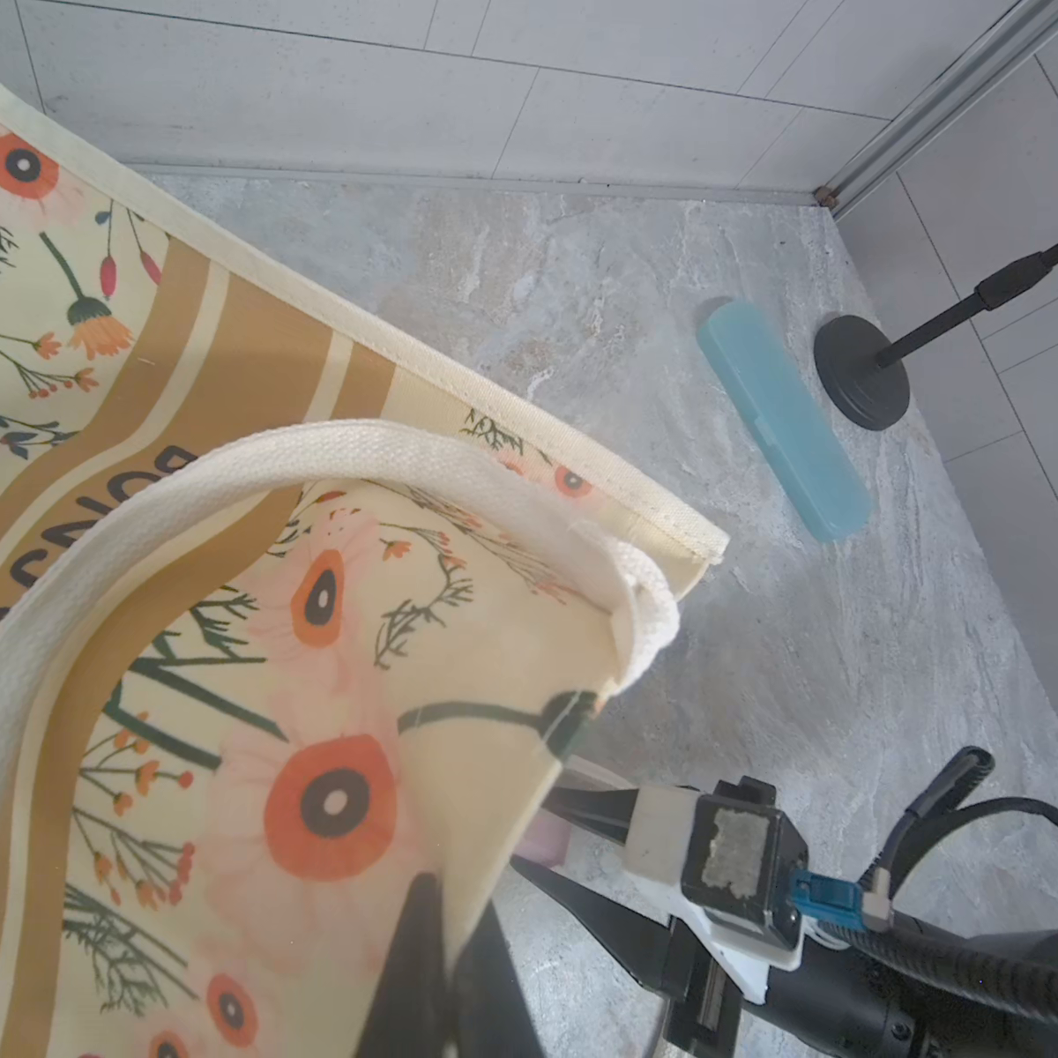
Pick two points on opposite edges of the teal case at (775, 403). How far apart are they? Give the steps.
True size ≈ 22.3 cm
Edges: (719, 307), (852, 533)
Size in the image = √((852 − 719)² + (533 − 307)²) = 262 px
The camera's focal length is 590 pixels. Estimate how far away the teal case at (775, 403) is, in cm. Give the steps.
Depth = focal length × true size / size in the image = 590 × 22.3 / 262 = 50.2 cm
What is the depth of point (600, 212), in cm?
51.6
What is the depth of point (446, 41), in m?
0.381
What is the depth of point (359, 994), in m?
0.114
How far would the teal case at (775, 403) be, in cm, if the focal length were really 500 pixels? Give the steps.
Depth = focal length × true size / size in the image = 500 × 22.3 / 262 = 42.6 cm
